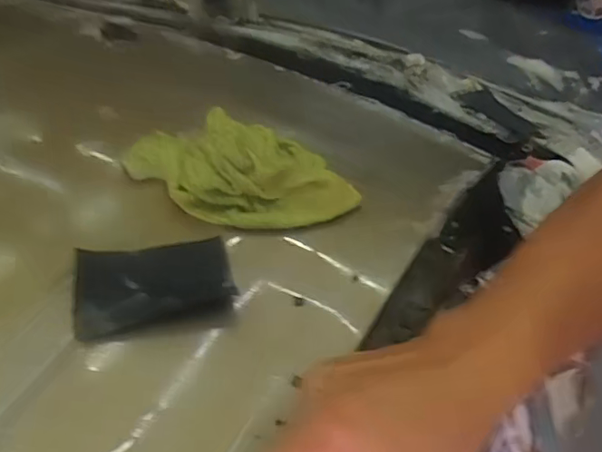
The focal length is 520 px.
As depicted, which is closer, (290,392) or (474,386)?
(474,386)

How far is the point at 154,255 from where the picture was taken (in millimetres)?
403

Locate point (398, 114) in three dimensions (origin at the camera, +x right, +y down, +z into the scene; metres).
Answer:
(0.123, -0.140, 0.657)

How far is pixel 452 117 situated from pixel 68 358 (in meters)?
0.576

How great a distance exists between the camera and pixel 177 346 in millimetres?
366

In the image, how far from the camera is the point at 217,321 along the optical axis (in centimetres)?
38.2

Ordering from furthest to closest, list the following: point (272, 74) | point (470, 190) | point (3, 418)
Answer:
point (272, 74) > point (470, 190) > point (3, 418)

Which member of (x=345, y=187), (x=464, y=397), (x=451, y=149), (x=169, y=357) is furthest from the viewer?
(x=451, y=149)

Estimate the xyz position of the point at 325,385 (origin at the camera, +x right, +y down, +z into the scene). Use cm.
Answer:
(1.3, 8.2, 26.7)

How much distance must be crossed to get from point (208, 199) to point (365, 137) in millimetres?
239

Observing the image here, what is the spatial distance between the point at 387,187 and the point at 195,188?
0.668ft

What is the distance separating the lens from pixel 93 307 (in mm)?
364

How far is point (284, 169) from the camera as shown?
445 mm

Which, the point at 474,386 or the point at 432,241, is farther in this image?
the point at 432,241

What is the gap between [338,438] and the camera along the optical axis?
244mm

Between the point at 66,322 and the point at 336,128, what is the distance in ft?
1.213

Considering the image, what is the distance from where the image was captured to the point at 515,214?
509 mm

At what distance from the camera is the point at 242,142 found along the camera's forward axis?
1.481ft

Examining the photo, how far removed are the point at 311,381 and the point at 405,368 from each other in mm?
50

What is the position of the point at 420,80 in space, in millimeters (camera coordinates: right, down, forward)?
(181, -221, 792)

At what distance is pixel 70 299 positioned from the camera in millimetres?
366

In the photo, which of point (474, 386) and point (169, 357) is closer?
point (474, 386)

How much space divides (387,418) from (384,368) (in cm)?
3.1
